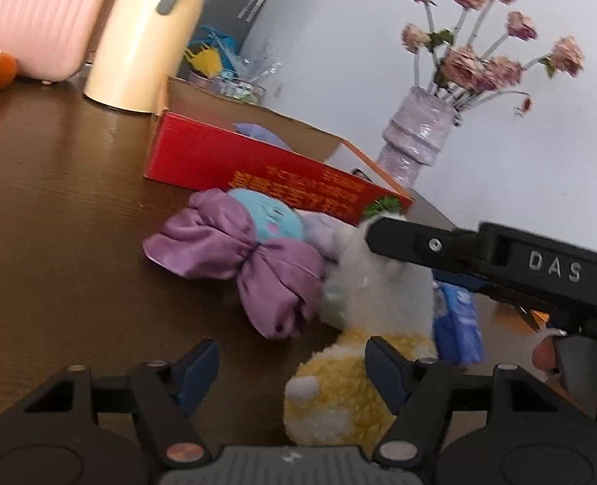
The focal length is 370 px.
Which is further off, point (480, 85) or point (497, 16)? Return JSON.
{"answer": "point (497, 16)"}

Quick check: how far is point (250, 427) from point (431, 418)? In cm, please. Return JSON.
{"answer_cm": 12.7}

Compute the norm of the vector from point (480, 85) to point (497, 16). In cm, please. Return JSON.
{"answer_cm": 45.8}

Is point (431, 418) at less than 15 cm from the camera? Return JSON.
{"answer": true}

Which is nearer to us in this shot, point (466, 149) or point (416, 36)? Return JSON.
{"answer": "point (416, 36)"}

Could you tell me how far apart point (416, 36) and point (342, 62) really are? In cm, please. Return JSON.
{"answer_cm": 91.2}

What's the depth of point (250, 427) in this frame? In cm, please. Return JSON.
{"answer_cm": 16.8}

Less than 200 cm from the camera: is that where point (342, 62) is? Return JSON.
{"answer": true}

